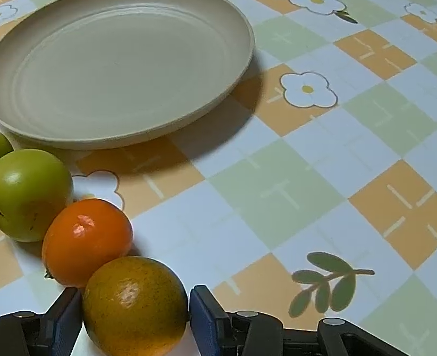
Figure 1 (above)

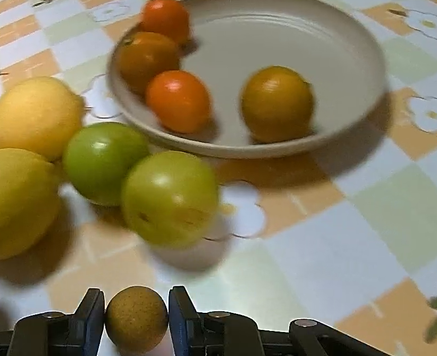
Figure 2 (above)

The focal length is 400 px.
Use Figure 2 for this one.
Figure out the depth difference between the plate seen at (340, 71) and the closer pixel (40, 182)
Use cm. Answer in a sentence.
It's 8.6 cm deeper.
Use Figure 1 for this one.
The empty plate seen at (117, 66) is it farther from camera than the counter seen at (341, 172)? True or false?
True
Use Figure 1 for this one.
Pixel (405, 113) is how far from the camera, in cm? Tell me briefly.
26.1 cm, roughly.
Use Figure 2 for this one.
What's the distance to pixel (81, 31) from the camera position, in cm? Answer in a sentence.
Pixel (81, 31) sits about 36.1 cm away.
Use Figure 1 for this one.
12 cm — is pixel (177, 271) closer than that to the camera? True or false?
False
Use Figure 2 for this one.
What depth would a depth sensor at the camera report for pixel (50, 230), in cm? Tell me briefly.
Close to 21.3 cm.
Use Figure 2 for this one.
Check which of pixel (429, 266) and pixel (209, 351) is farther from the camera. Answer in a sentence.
Pixel (429, 266) lies farther out.
